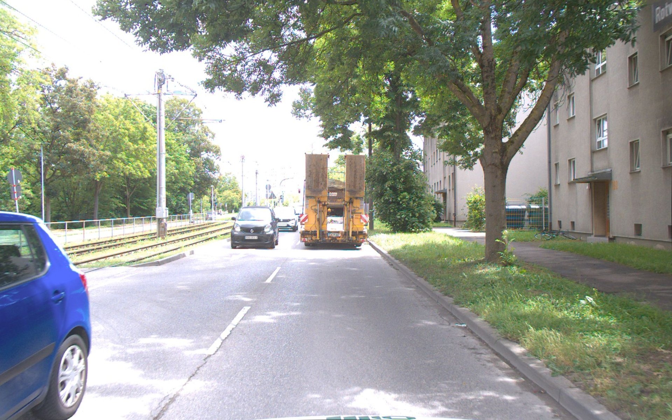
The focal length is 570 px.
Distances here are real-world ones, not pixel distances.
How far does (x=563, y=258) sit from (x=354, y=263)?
574 centimetres

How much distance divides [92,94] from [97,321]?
44721 mm

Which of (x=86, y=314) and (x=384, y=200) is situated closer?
(x=86, y=314)

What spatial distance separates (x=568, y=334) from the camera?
5.76m

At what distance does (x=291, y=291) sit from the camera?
35.1 feet

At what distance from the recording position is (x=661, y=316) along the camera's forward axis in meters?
6.61

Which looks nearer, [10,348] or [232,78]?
[10,348]

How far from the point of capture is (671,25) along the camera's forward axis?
4015 millimetres

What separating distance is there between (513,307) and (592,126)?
718 inches

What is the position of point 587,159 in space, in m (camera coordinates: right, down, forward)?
(10.22, -1.87, 23.51)

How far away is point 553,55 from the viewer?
19.1ft

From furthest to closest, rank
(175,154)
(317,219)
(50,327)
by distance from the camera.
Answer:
1. (175,154)
2. (317,219)
3. (50,327)

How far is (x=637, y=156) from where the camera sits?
19.3m

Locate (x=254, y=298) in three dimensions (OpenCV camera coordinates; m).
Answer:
(-1.50, 1.51, 9.73)

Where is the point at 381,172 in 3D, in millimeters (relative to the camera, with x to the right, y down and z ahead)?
(2061, -1707, 29295)

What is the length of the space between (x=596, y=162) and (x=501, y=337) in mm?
18774

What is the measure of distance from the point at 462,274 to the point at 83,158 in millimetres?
37565

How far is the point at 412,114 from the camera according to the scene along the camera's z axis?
34379mm

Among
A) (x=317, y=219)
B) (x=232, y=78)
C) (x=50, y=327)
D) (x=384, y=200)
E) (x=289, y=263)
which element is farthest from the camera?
(x=384, y=200)

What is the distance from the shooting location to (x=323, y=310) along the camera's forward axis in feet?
28.5

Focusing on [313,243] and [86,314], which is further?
[313,243]

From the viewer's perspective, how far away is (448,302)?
29.3 feet

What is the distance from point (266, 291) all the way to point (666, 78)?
13.7 meters
